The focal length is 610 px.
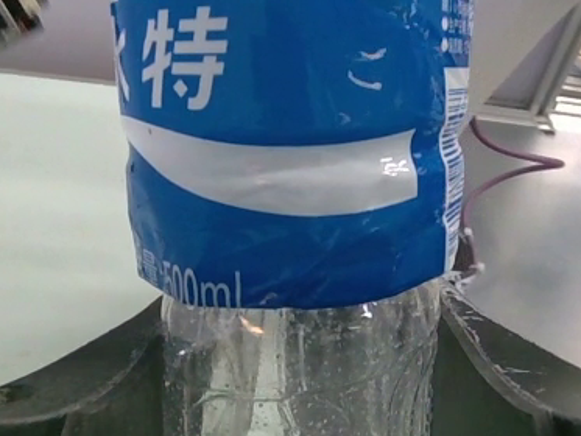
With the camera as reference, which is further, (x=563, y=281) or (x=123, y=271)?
(x=563, y=281)

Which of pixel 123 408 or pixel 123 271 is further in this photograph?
pixel 123 271

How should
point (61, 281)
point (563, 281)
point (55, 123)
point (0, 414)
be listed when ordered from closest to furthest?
point (0, 414), point (61, 281), point (563, 281), point (55, 123)

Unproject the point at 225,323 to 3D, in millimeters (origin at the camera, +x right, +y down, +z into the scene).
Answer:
(-9, 15, 90)

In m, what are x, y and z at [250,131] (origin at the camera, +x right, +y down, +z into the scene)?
(-0.005, -0.011, 0.078)

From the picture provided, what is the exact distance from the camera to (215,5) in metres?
0.076

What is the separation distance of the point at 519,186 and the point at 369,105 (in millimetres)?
680

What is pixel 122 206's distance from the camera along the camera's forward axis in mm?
621

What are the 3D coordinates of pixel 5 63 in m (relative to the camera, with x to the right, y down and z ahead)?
(-0.376, -0.205, 0.817)

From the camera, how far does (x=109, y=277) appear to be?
21.85 inches

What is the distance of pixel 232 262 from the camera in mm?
83

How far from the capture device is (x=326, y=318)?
3.56 inches

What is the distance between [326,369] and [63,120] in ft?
2.229

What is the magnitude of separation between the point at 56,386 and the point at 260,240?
3.3 cm

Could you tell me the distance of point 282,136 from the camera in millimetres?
78

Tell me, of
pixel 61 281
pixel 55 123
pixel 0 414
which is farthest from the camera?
pixel 55 123

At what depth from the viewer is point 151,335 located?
0.103 meters

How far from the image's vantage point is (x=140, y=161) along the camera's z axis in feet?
0.284

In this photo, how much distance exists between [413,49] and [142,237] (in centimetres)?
4.7

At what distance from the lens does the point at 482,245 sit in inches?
24.80

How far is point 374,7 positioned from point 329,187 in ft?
0.079

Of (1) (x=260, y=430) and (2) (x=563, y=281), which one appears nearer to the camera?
(1) (x=260, y=430)

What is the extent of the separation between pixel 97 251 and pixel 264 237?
20.69 inches
